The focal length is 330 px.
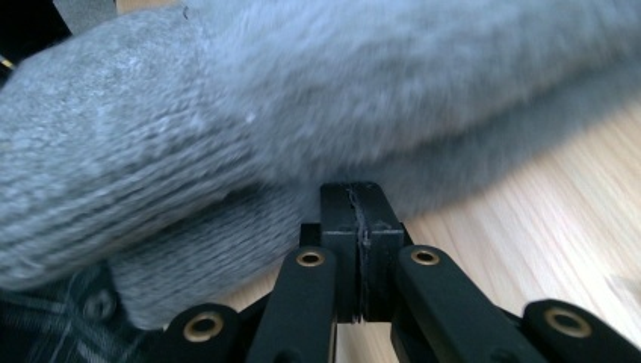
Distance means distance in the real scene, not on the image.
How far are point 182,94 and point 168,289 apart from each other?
0.236 ft

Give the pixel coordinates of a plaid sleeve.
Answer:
(47, 318)

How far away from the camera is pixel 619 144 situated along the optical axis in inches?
4.68

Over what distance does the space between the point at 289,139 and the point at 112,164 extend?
0.051 m

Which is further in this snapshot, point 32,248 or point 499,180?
point 499,180

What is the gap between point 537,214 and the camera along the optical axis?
115 millimetres

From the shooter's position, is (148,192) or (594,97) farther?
(594,97)

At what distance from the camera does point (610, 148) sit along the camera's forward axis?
119 mm

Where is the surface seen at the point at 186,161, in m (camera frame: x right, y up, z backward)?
(-0.039, 0.006, -0.097)

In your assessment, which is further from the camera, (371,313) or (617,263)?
(617,263)

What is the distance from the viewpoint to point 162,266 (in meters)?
0.120

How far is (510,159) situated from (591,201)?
0.101ft

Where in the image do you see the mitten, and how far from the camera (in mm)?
[303,91], 97 mm

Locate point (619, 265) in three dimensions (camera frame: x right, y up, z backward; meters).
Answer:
(0.096, -0.027, -0.104)

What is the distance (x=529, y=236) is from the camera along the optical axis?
0.112 metres

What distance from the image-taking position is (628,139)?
4.69 inches

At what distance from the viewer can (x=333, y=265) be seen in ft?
0.211

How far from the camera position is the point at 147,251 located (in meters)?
0.119
